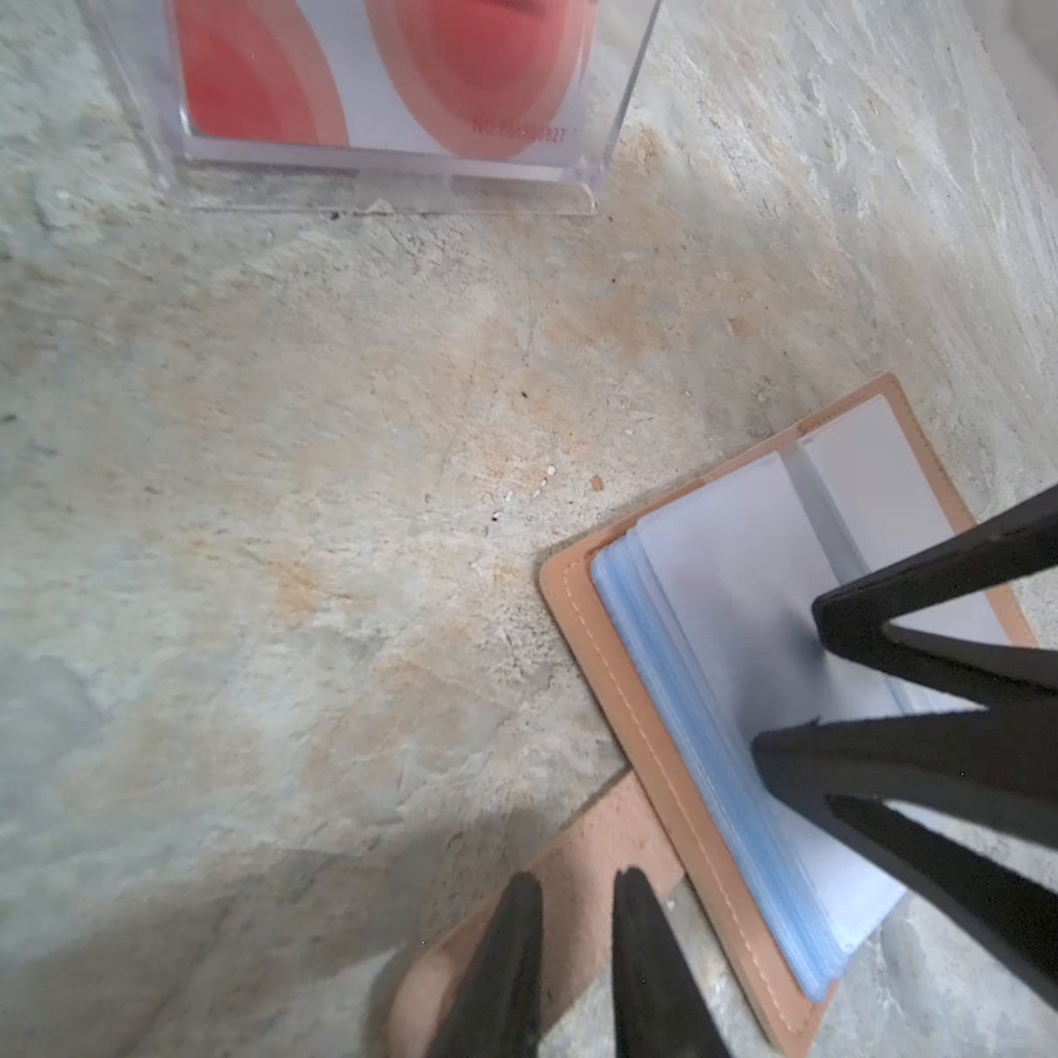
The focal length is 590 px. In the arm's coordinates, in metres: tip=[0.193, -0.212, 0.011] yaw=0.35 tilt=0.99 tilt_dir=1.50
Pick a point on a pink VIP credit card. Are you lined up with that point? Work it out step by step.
Pink VIP credit card: at (459, 78)
Going straight down, the gripper lands at: (553, 886)
Offset right in the picture ≈ -0.035 m
Offset up in the picture ≈ 0.149 m
Picture right, in the arm's axes = (cos(yaw), sin(yaw)) = (cos(0.35), sin(0.35)) = (0.939, 0.343)
Picture up, in the arm's axes = (-sin(yaw), cos(yaw)) = (-0.343, 0.939)
Move = offset right × picture right + offset up × picture up = -0.035 × (0.939, 0.343) + 0.149 × (-0.343, 0.939) = (-0.084, 0.128) m
Goal = tip + move = (0.193, -0.212) + (-0.084, 0.128) = (0.109, -0.084) m
Length of the move = √((-0.084)² + 0.128²) = 0.153 m
Lined up (within 0.02 m)? 0.153 ≥ 0.02, so no
